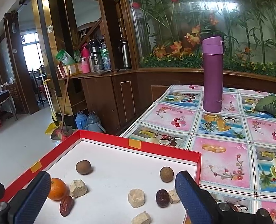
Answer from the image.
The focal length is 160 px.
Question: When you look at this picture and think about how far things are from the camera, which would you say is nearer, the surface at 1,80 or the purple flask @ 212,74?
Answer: purple flask @ 212,74

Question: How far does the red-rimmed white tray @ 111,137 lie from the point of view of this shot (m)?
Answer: 0.32

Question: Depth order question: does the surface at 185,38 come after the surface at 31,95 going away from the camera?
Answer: no

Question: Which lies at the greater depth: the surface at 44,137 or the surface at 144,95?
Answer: surface at 44,137

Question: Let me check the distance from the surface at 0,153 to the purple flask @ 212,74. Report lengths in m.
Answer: 2.65

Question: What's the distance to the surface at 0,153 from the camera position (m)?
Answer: 1.70

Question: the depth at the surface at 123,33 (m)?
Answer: 1.58

